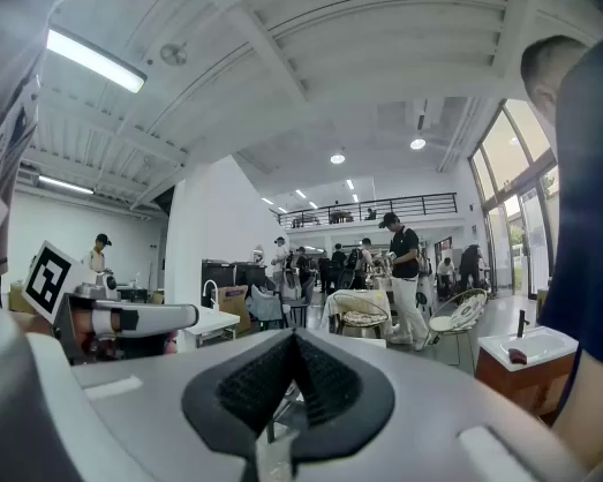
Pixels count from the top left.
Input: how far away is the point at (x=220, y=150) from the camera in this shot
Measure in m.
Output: approx. 1.86 metres
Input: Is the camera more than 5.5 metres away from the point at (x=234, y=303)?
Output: no
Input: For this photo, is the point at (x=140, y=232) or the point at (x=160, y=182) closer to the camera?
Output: the point at (x=160, y=182)
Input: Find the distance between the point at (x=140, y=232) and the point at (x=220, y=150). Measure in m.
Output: approx. 4.02 metres
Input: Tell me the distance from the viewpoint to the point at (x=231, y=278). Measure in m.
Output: approx. 2.54 metres
